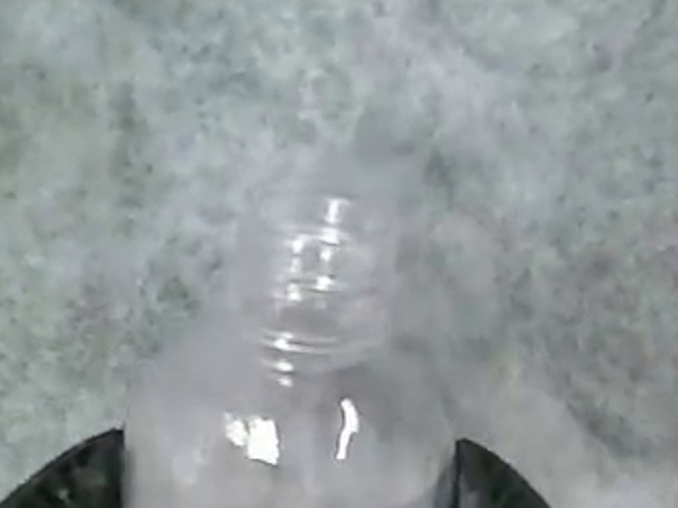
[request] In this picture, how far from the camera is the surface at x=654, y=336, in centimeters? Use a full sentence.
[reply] The z-distance from the camera to the surface at x=654, y=336 is 13.8 cm.
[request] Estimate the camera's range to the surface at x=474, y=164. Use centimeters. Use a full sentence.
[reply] From the lens, the surface at x=474, y=164 is about 12.7 cm away.
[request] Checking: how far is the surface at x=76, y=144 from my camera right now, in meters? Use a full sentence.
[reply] The depth of the surface at x=76, y=144 is 0.124 m.
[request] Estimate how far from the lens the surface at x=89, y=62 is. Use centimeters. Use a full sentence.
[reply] The camera sees the surface at x=89, y=62 at a depth of 12.0 cm.
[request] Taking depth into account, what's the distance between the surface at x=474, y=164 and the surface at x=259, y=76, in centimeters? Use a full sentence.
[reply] Between the surface at x=474, y=164 and the surface at x=259, y=76, the distance is 3.1 cm.
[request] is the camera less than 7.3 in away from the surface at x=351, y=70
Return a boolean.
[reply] True
